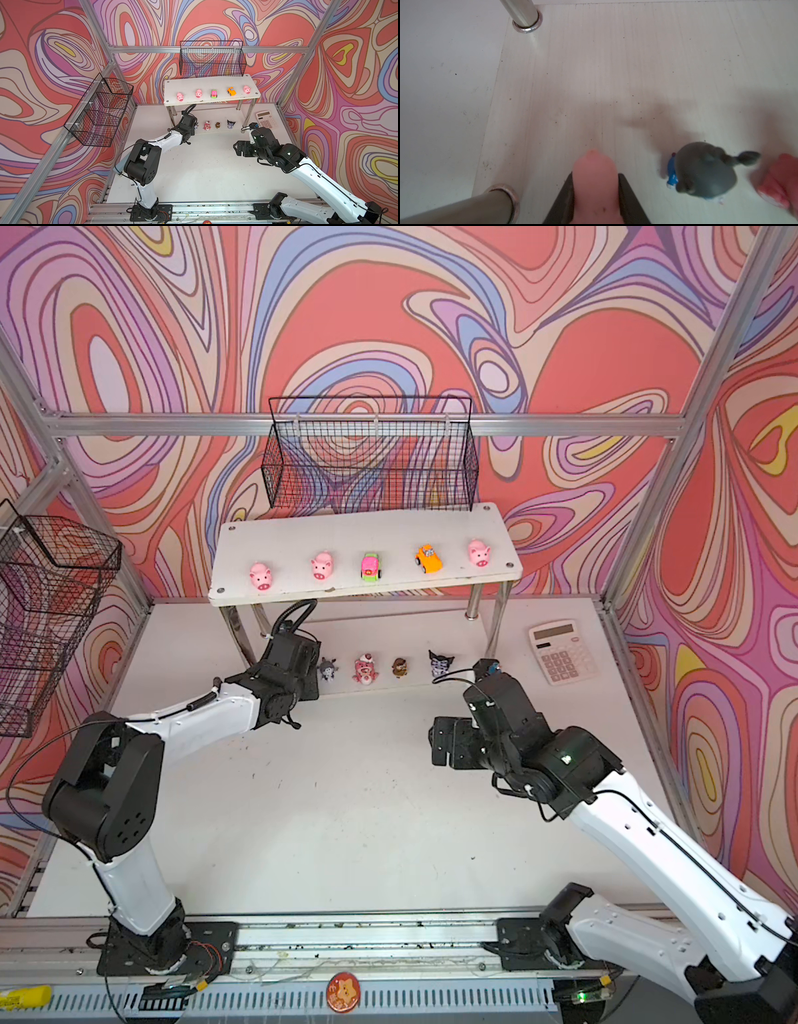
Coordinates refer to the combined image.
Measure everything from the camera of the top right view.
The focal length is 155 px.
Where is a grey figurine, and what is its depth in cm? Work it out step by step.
Position in the image: (706, 170)
Opposite edges: (706, 199), (716, 146)
Span in pixels = √((716 − 706)² + (199 − 146)²) = 54 px
Physical span ≈ 2.8 cm
Depth = focal length × physical span ÷ span in pixels = 155 × 2.8 ÷ 54 = 8.0 cm
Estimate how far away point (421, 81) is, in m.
0.214
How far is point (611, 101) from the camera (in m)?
0.133
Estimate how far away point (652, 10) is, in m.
0.164
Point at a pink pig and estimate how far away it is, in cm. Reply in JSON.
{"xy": [594, 189], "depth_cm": 8.2}
